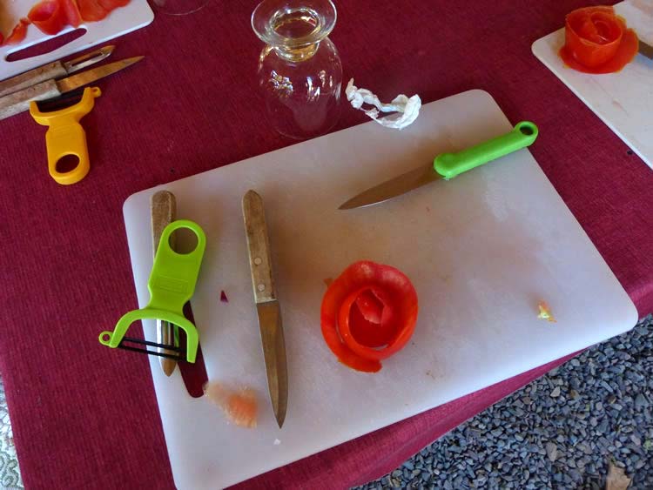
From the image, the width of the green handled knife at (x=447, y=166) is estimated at 0.02 metres.
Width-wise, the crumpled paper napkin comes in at 0.03 metres.
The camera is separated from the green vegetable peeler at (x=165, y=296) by 0.58 metres.
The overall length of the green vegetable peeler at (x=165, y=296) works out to 0.11 metres.
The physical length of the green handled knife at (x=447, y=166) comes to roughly 0.18 metres.
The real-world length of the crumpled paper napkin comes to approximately 0.07 metres.
